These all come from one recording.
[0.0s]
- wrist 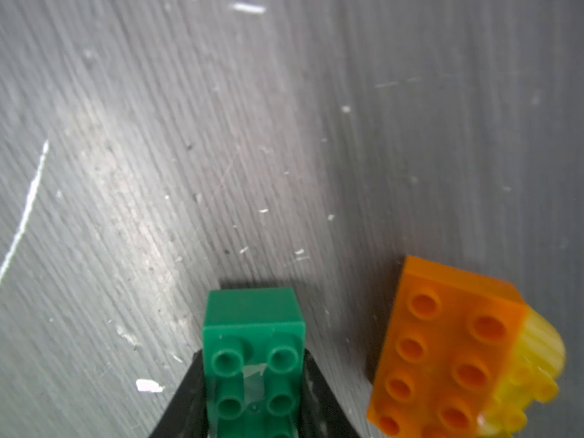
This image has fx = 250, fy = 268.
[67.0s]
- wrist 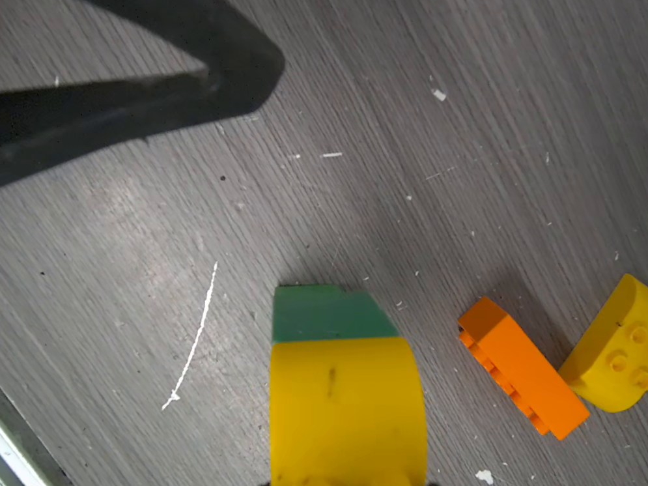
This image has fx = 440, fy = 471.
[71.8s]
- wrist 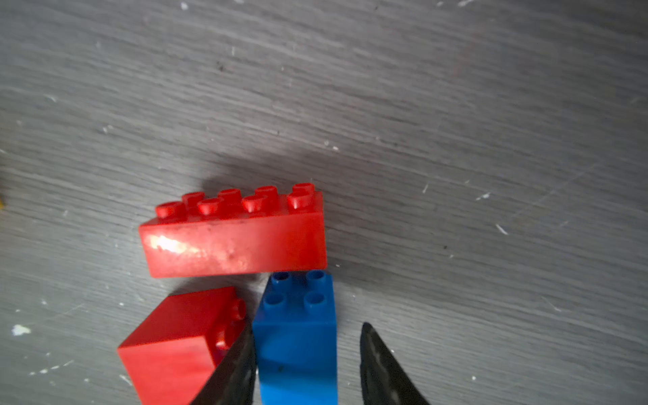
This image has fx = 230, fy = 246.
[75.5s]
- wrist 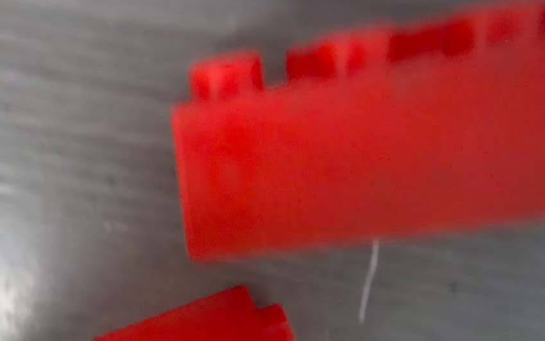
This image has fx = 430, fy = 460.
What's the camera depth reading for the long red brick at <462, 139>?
Approximately 0.063 m
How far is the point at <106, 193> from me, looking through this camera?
Approximately 0.084 m
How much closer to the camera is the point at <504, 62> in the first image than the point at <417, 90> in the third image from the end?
0.109 m
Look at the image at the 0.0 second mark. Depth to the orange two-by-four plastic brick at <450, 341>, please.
Approximately 0.086 m
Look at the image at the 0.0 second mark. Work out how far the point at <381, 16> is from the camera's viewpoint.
Approximately 0.083 m
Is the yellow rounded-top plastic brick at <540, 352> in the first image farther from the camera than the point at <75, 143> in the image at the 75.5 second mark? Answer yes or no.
Yes
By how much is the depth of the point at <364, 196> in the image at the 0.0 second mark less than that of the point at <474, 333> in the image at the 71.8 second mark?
0.020 m
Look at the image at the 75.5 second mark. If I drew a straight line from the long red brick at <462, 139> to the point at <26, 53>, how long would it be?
Approximately 0.071 m
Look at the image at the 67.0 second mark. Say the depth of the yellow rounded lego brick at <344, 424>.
Approximately 0.088 m
